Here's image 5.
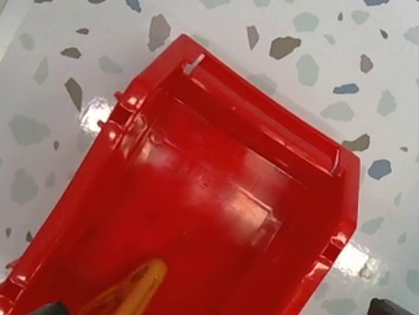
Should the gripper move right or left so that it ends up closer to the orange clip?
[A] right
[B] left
B
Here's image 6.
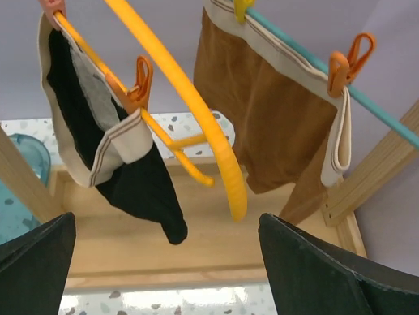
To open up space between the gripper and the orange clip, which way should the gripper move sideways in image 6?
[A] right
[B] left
B
